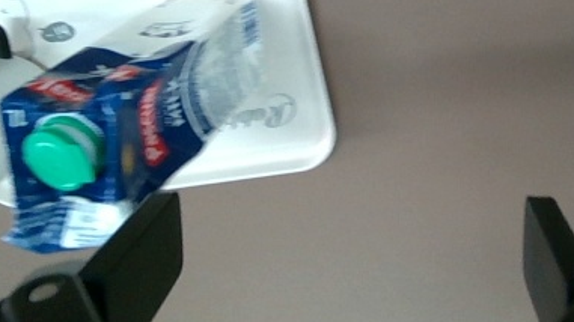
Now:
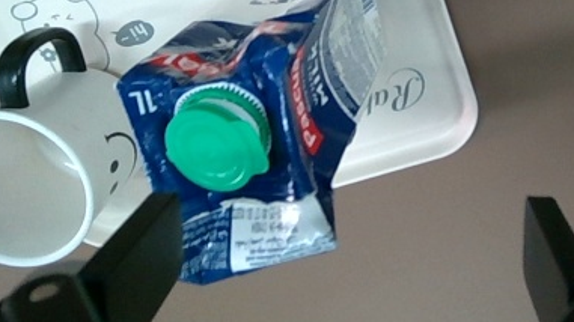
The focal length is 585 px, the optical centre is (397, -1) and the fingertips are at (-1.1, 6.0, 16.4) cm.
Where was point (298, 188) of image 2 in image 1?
[117, 195]
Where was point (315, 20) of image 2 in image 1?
[164, 67]
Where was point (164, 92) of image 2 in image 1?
[33, 113]
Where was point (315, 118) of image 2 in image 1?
[166, 137]
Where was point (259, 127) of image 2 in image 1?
[95, 148]
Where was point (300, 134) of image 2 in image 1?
[138, 152]
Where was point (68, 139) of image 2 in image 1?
out of view
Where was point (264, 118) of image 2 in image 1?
[101, 142]
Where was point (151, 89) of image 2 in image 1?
[24, 109]
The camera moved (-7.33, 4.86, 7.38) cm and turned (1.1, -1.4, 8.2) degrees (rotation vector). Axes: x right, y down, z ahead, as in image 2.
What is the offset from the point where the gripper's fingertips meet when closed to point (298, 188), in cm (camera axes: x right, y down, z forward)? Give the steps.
Match in image 1: (117, 195)
Lens distortion: small
Corrected for the turn = (117, 195) rotated by (-1.1, 1.4, -8.2) degrees = (164, 242)
Shift in x = 164 - 298 = -134 px
Pixels from centre = 164 - 397 = -233 px
Depth = (focal length * move right - pixels from centre * move ahead) / shift = (585 * (-7.33) - (-233) * 7.38) / (-134) = (-4288.05 - (-1719.54)) / (-134) = -2568.51 / (-134) = 19.2 cm
Right of the camera = (x - centre x) * depth / focal length = (298 - 397) * 19.2 / 585 = -3.2 cm
Down from the camera = (y - centre y) * depth / focal length = (188 - (-1)) * 19.2 / 585 = 6.2 cm
From the fingertips = (right, down, depth) - fingertips = (-3.2, 6.2, 19.2) - (-1.1, 6.0, 16.4) = (-2.1, 0.2, 2.8) cm
If I closed now, would that point be between the fingertips? no
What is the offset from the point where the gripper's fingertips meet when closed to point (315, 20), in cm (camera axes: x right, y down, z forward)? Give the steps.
Match in image 1: (164, 67)
Lens distortion: small
Corrected for the turn = (164, 67) rotated by (-1.1, 1.4, -8.2) degrees = (192, 109)
Shift in x = 192 - 315 = -123 px
Pixels from centre = 192 - 397 = -205 px
Depth = (focal length * move right - pixels from centre * move ahead) / shift = (585 * (-7.33) - (-205) * 7.38) / (-123) = (-4288.05 - (-1512.9)) / (-123) = -2775.15 / (-123) = 22.6 cm
Right of the camera = (x - centre x) * depth / focal length = (315 - 397) * 22.6 / 585 = -3.2 cm
Down from the camera = (y - centre y) * depth / focal length = (20 - (-1)) * 22.6 / 585 = 0.8 cm
From the fingertips = (right, down, depth) - fingertips = (-3.2, 0.8, 22.6) - (-1.1, 6.0, 16.4) = (-2.1, -5.2, 6.2) cm
If I closed now, would that point be between the fingertips? no
